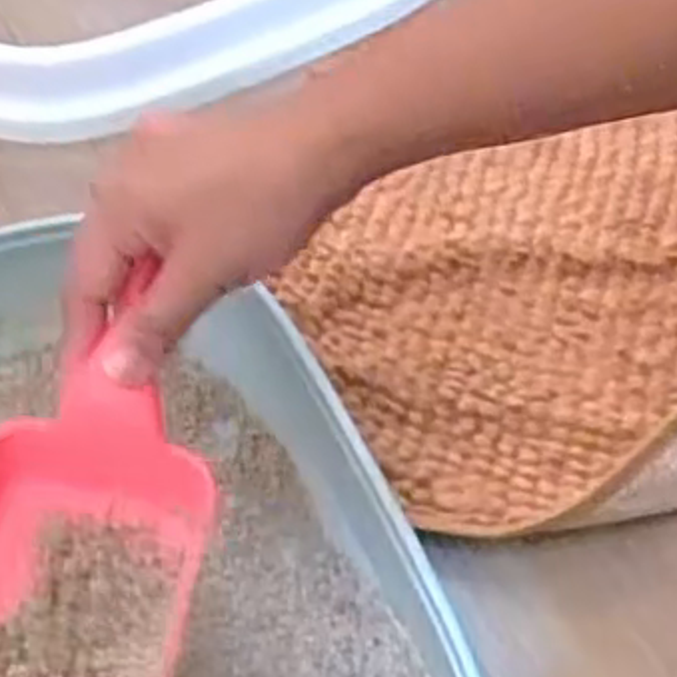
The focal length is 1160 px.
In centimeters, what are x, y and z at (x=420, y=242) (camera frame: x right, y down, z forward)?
(4.7, -5.5, 65.8)

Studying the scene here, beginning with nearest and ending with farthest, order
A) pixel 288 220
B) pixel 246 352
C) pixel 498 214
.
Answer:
pixel 288 220 < pixel 246 352 < pixel 498 214

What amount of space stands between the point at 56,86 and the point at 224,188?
1.044 feet

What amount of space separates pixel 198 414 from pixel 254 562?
3.36 inches

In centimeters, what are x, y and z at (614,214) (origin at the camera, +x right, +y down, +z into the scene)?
(16.1, -7.2, 67.2)

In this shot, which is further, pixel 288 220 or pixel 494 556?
pixel 494 556

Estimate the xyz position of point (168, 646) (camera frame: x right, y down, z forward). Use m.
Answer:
(-0.059, 0.107, 0.416)

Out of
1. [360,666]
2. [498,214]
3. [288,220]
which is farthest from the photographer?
[498,214]

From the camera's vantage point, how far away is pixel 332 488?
530mm

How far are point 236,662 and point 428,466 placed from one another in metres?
0.137

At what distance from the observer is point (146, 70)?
2.256ft

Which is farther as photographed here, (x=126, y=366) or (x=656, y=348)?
(x=656, y=348)

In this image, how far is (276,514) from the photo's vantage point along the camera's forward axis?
0.558 meters

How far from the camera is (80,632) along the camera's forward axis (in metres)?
0.416

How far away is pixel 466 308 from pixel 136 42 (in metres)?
0.252

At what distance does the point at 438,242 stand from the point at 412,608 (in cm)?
22.8

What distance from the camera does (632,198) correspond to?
680 mm

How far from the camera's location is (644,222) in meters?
0.666

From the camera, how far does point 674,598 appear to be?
21.28 inches

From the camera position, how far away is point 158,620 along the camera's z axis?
0.422m

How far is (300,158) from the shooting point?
1.303 ft

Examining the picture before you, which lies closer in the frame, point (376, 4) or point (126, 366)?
point (126, 366)

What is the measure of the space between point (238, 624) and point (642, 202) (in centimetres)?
34.2
